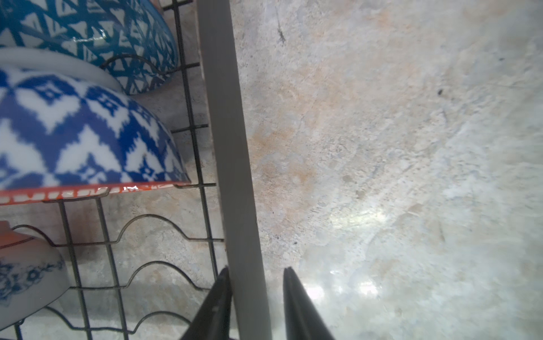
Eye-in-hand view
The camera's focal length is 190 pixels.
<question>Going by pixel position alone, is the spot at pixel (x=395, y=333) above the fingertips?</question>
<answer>no</answer>
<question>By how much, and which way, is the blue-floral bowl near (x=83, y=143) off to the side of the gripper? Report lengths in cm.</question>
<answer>5.4 to the left</answer>
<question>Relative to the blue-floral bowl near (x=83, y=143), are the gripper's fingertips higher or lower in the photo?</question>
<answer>lower</answer>
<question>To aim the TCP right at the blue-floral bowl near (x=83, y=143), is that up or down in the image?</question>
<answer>up</answer>
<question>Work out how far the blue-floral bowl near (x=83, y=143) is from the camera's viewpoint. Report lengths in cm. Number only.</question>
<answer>6.1</answer>
